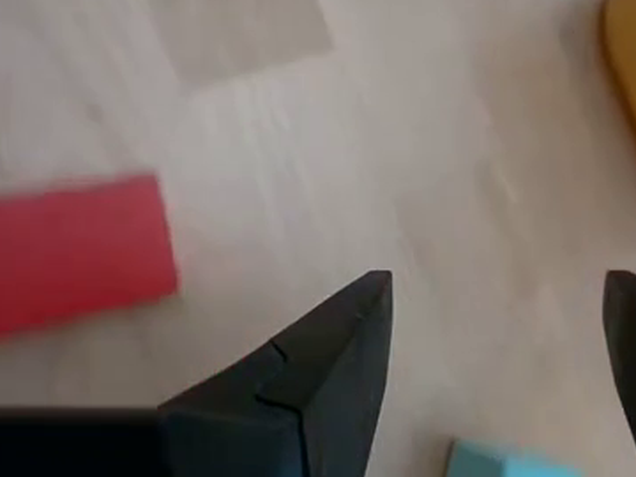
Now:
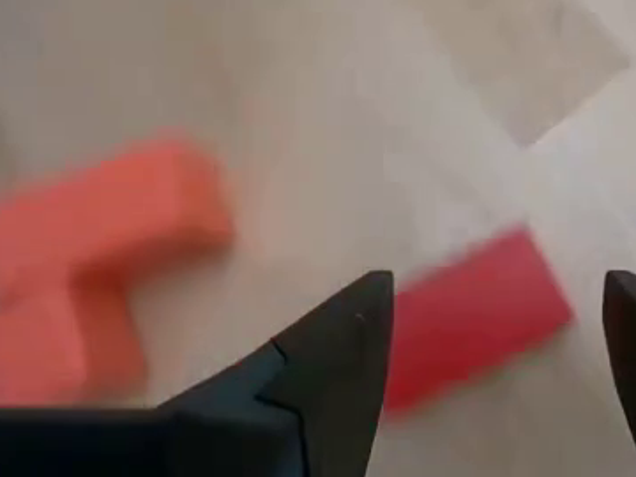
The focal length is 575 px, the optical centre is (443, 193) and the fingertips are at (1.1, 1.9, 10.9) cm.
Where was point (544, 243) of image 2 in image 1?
[169, 200]
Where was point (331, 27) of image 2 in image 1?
out of view
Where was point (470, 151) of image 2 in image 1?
[122, 71]
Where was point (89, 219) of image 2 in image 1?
out of view
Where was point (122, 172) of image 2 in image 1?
out of view
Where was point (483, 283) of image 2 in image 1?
[87, 226]
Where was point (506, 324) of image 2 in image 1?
[98, 278]
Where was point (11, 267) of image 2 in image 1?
out of view
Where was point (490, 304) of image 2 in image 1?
[81, 251]
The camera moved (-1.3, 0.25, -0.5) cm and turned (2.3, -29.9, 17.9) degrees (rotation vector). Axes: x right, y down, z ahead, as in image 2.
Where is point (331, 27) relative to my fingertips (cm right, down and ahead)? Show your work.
Match in image 1: out of view, so can't triangulate
Depth ≈ 19.8 cm
Right of the camera = (x − centre x) × depth / focal length = (331 − 443) × 19.8 / 575 = -3.9 cm
Down from the camera = (y − centre y) × depth / focal length = (27 − 193) × 19.8 / 575 = -5.7 cm
From the fingertips = (right, down, depth) − fingertips = (-3.9, -5.7, 19.8) − (1.1, 1.9, 10.9) = (-5.0, -7.6, 8.9) cm
If I closed now, would that point be between the fingertips? no
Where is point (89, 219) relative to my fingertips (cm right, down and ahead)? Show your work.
Match in image 1: out of view, so can't triangulate
Depth ≈ 15.7 cm
Right of the camera = (x − centre x) × depth / focal length = (89 − 443) × 15.7 / 575 = -9.7 cm
Down from the camera = (y − centre y) × depth / focal length = (219 − 193) × 15.7 / 575 = 0.7 cm
From the fingertips = (right, down, depth) − fingertips = (-9.7, 0.7, 15.7) − (1.1, 1.9, 10.9) = (-10.8, -1.2, 4.8) cm
If I closed now, would that point be between the fingertips? no
